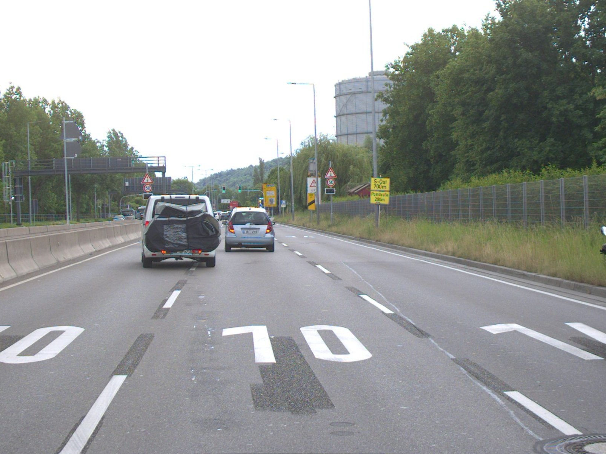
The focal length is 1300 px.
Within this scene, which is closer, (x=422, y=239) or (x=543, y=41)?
(x=422, y=239)

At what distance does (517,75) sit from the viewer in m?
69.4

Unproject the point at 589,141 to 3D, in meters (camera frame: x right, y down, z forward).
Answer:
(14.38, -4.27, 65.26)

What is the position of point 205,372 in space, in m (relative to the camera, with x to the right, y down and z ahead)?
(-0.90, 1.35, 12.05)

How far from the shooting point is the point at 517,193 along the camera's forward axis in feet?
146

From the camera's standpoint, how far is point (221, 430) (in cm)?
889

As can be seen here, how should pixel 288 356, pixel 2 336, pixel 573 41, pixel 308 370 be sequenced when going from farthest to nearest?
pixel 573 41
pixel 2 336
pixel 288 356
pixel 308 370

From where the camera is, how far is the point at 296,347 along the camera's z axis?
14122mm

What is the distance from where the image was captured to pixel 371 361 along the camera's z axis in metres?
12.9

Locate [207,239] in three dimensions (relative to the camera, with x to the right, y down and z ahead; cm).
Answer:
(-227, 30, 3101)

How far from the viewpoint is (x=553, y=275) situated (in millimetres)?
25951

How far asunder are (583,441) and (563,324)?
866 cm

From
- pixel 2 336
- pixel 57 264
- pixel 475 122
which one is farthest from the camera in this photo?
pixel 475 122

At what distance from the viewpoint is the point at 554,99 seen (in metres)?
65.1

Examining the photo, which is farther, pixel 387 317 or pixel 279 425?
pixel 387 317

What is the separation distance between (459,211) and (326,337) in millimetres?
42155

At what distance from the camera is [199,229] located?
3091 cm

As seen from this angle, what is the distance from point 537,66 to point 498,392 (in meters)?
57.0

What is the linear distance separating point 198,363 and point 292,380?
162 cm

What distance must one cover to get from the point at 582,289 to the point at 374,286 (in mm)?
3993

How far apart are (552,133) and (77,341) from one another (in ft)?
194

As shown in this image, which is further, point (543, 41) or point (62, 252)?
point (543, 41)

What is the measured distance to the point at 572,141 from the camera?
219 feet
